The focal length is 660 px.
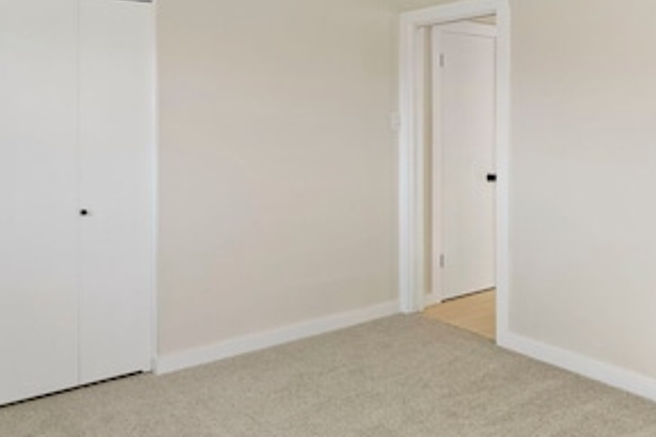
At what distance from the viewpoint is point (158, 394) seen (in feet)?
11.3

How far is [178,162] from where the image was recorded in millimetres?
3640

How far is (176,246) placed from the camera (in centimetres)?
371

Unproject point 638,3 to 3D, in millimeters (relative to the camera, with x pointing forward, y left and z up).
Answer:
(2937, -1503, 1036)

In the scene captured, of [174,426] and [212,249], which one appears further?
[212,249]

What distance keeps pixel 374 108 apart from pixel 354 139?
0.88 feet

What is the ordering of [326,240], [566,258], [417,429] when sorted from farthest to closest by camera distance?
[326,240] > [566,258] > [417,429]

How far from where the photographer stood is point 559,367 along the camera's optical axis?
3559 millimetres

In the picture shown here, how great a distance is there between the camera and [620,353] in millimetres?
3274

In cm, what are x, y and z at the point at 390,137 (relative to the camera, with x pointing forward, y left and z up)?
(443, -44, 56)

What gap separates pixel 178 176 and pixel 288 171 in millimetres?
671

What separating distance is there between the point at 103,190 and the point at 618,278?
2609mm

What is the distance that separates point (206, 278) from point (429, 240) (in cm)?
163

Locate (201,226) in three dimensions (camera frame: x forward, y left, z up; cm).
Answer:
(377, 67, -2)

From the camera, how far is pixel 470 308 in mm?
4702

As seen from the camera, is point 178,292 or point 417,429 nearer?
point 417,429

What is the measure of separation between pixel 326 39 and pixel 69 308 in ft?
6.75

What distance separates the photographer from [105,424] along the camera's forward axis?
315 centimetres

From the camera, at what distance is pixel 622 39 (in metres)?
3.03

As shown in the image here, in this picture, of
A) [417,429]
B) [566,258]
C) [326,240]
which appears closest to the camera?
[417,429]

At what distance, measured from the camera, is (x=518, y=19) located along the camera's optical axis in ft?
11.5

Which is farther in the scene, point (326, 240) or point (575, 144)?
point (326, 240)

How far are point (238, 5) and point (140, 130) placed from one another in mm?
892
